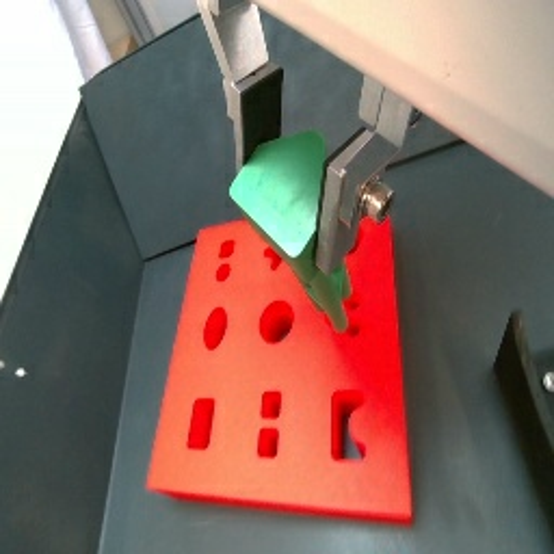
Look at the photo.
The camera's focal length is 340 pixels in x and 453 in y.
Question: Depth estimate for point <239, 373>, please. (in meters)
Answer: Approx. 0.327 m.

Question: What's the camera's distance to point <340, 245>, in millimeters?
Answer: Approx. 129 mm.

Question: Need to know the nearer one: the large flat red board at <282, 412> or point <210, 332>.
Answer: The large flat red board at <282, 412>.

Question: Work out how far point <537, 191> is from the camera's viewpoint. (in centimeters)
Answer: Approx. 34.7 cm.

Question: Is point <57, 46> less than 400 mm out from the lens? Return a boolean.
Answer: False

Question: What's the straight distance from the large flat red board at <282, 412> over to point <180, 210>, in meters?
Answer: Approx. 0.291 m.

